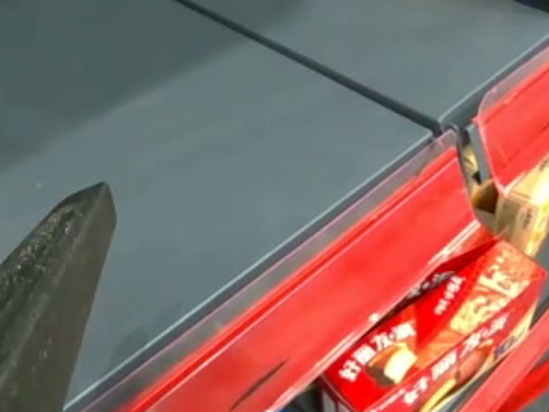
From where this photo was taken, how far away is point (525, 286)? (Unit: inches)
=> 20.9
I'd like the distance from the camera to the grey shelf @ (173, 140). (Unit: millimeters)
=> 241
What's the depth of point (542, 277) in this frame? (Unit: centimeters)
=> 54.2
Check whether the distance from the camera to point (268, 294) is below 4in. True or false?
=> False
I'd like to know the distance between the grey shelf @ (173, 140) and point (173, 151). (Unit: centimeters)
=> 0.7
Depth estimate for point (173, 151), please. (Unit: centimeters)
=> 23.6
